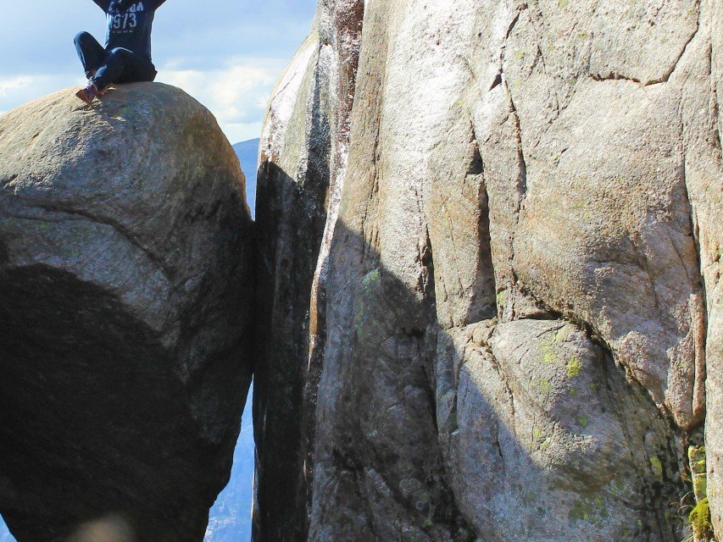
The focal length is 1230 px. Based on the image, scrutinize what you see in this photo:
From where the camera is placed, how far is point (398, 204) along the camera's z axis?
9.50 meters

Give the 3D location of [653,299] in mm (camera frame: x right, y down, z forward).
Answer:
(1690, 157, 7486)

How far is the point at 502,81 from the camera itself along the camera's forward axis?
8.54 meters

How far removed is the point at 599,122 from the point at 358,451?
131 inches

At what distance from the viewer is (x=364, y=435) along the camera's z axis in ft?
31.3

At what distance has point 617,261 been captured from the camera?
25.0 ft

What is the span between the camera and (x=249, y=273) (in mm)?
13138

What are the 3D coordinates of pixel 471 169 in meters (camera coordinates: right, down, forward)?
(0.76, -0.71, 8.71)

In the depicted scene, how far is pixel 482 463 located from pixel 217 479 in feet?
18.6

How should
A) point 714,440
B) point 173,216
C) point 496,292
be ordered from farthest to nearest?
1. point 173,216
2. point 496,292
3. point 714,440

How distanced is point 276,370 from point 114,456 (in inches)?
76.3

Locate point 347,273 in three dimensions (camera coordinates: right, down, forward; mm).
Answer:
(-125, 14, 10130)

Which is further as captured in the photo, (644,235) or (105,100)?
(105,100)

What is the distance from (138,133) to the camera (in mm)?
11662

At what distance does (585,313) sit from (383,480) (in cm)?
234

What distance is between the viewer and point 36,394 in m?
12.2

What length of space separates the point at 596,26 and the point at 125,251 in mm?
5205

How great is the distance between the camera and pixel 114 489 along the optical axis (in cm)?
1319

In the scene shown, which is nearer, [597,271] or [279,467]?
[597,271]

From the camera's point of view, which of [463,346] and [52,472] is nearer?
[463,346]

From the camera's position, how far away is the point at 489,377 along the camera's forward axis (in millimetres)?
8425

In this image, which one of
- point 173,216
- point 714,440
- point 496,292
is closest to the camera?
point 714,440

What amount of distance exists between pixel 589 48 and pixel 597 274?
142 centimetres
